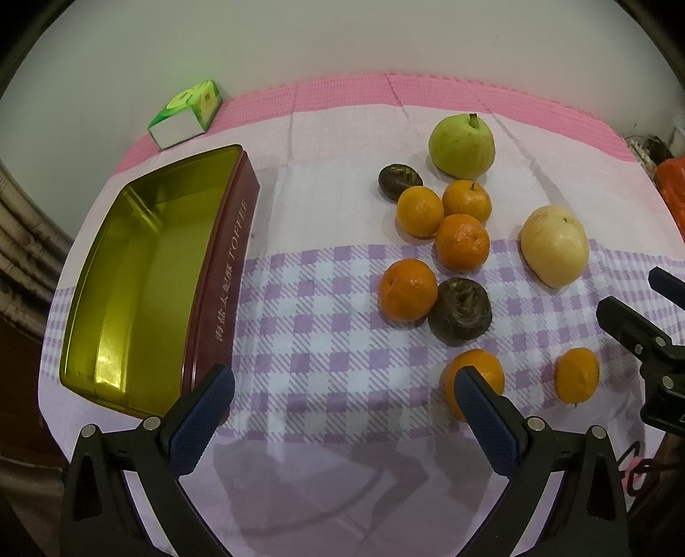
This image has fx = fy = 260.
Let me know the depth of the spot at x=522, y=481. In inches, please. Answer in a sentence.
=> Relative to the camera, the spot at x=522, y=481 sits at a depth of 1.6 inches.
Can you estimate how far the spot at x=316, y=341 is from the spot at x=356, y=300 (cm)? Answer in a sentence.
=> The direct distance between the spot at x=356, y=300 and the spot at x=316, y=341 works out to 3.9 centimetres.
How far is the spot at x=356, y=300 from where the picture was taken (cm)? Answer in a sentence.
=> The range from the camera to the spot at x=356, y=300 is 17.9 centimetres.
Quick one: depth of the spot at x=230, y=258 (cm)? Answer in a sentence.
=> In this image, the depth of the spot at x=230, y=258 is roughly 17.9 centimetres.
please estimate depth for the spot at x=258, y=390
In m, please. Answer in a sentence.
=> Seen from the camera, the spot at x=258, y=390 lies at a depth of 0.158 metres.
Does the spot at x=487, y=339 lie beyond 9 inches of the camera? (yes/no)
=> No
